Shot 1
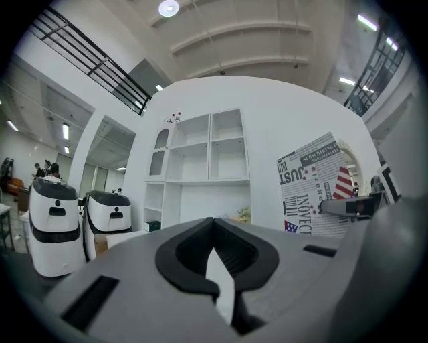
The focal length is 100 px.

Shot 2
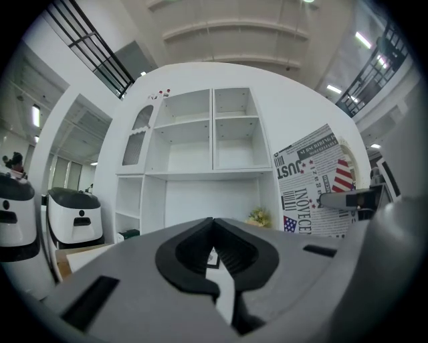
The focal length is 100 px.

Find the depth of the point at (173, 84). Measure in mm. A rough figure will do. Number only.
1173
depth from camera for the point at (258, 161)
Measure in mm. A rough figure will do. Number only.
603
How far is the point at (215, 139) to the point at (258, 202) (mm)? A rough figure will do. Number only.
488
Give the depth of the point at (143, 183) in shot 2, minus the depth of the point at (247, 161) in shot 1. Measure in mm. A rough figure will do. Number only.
-142
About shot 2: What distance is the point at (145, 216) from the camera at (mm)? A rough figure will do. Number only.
494
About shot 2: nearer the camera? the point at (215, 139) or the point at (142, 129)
point at (215, 139)
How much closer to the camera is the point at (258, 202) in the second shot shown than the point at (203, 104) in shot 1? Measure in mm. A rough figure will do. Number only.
733
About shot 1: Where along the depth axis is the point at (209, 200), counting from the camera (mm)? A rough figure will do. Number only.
921
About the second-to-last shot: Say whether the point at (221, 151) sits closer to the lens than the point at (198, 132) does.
Yep
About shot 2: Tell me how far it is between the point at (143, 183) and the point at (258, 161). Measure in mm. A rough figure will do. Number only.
706
